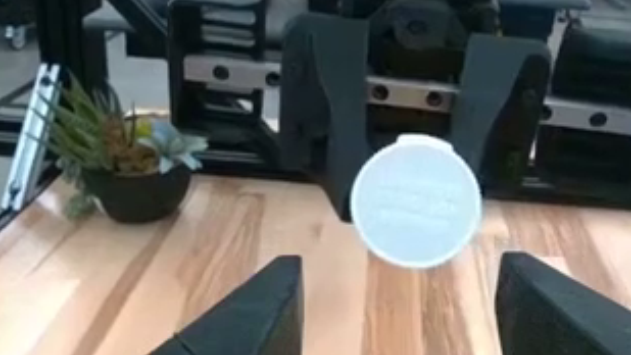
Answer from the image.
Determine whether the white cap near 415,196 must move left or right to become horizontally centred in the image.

left

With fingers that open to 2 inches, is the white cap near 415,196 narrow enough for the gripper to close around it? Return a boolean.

True

